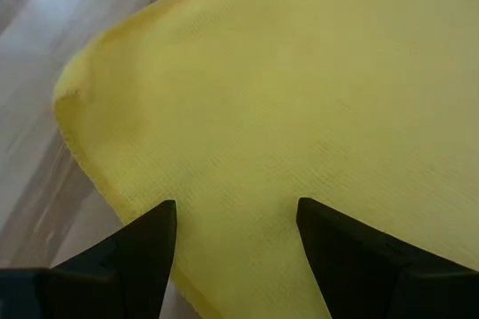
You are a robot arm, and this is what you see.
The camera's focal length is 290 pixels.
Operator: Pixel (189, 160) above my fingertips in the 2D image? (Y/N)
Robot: Y.
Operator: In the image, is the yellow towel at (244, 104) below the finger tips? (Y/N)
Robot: N.
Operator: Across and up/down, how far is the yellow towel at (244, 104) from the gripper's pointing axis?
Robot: The gripper should go 0.3 inches right and 1.3 inches up.
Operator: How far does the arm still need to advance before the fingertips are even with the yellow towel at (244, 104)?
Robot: 1.7 inches along the approach axis.
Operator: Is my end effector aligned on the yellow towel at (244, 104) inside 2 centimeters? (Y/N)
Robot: N.
